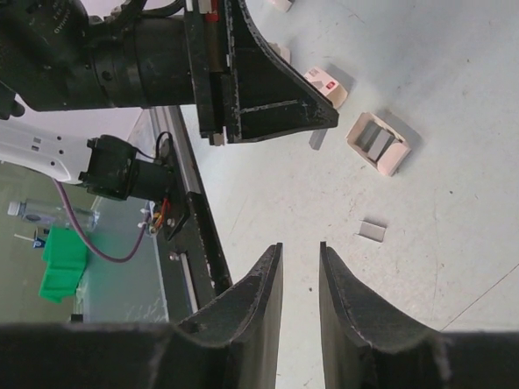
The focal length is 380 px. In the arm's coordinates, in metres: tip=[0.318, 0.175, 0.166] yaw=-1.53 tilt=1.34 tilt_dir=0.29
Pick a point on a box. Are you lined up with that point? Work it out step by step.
Box: at (373, 144)
Spot straight below the gripper: (468, 289)
Gap right in the picture ~ -0.061 m
Gap up in the picture ~ 0.131 m
Picture right, in the arm's axes = (cos(yaw), sin(yaw)) = (cos(-1.53), sin(-1.53)) = (0.041, -0.999)
Picture up, in the arm's axes = (-sin(yaw), cos(yaw)) = (0.999, 0.041)
Move = gap right * picture right + gap up * picture up = -0.061 * (0.041, -0.999) + 0.131 * (0.999, 0.041) = (0.128, 0.066) m
Goal = tip + move = (0.318, 0.175) + (0.128, 0.066) = (0.446, 0.241) m
Length of the move = sqrt(0.128**2 + 0.066**2) = 0.144 m
Lined up (within 0.02 m)? 0.144 >= 0.02, so no
